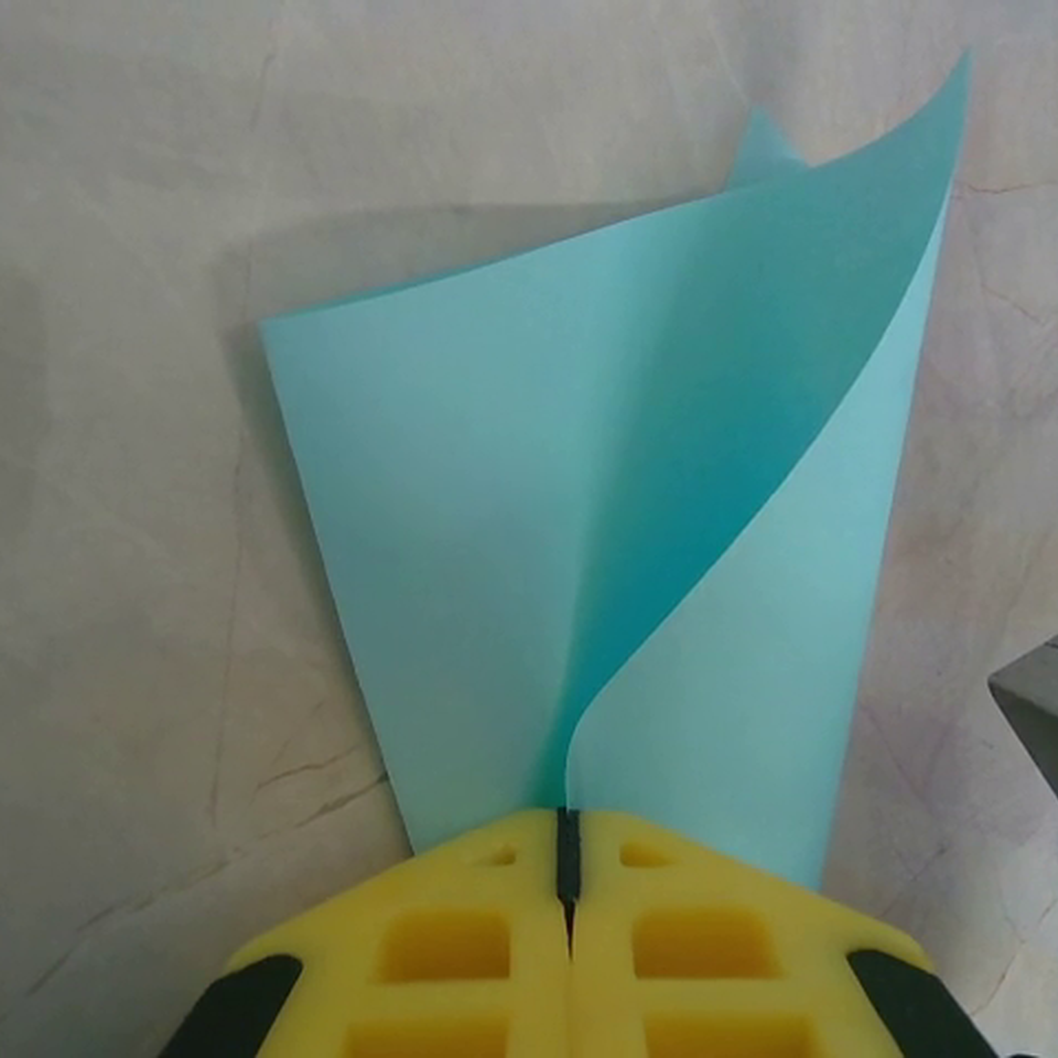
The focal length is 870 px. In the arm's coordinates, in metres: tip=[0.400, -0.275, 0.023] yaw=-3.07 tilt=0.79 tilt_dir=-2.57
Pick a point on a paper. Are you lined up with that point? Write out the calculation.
Paper: at (598, 457)
Going straight down, the gripper lands at: (547, 847)
Error right in the picture ≈ 0.001 m
Error up in the picture ≈ 0.043 m
Picture right, in the arm's axes = (cos(yaw), sin(yaw)) = (cos(-3.07), sin(-3.07)) = (-0.997, -0.072)
Picture up, in the arm's axes = (-sin(yaw), cos(yaw)) = (0.072, -0.997)
Move = error right × picture right + error up × picture up = 0.001 × (-0.997, -0.072) + 0.043 × (0.072, -0.997) = (0.002, -0.043) m
Target = tip + move = (0.400, -0.275) + (0.002, -0.043) = (0.402, -0.318) m
Length of the move = √(0.002² + (-0.043)²) = 0.043 m
Lined up (within 0.02 m)? 0.043 ≥ 0.02, so no
